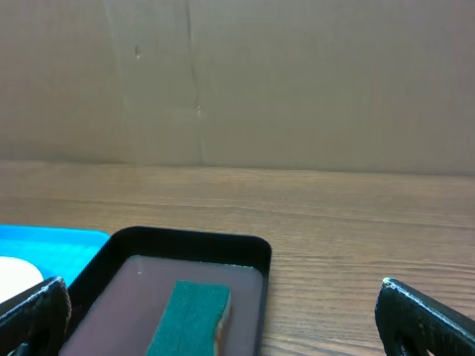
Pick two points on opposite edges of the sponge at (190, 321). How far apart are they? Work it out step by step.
True size ≈ 5.2 cm
Edge pixels: (163, 314), (221, 330)
Size in pixels = √((221 − 163)² + (330 − 314)²) = 60 px
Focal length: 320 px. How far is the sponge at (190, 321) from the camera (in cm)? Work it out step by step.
Depth = focal length × true size / size in pixels = 320 × 5.2 / 60 = 27.7 cm
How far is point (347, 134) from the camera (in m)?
0.569
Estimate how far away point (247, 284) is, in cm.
34.5
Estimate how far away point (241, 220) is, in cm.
46.8
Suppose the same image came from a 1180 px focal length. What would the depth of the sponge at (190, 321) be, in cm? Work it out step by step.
Depth = focal length × true size / size in pixels = 1180 × 5.2 / 60 = 102.3 cm
